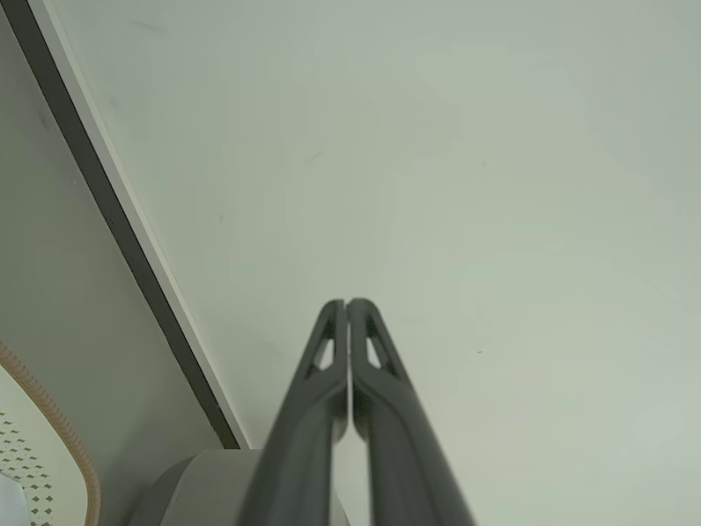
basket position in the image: (4, 400)
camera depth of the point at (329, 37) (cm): 56
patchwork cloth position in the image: no patchwork cloth in view
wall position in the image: (565, 162)
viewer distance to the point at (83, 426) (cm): 60
